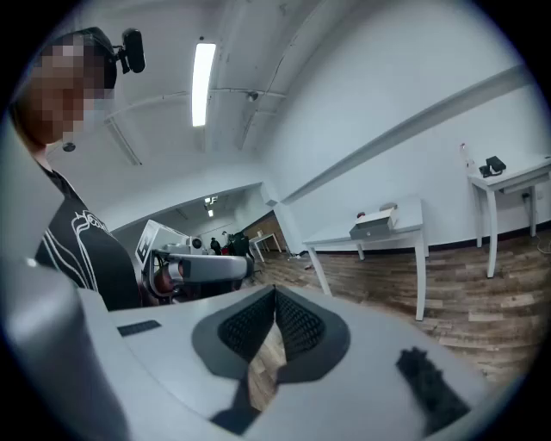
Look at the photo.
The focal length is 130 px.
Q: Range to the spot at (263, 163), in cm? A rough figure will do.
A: 308
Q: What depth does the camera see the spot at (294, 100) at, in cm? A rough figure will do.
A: 167
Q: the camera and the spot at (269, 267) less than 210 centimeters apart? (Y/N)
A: N
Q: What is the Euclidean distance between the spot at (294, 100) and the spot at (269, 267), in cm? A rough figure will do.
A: 360
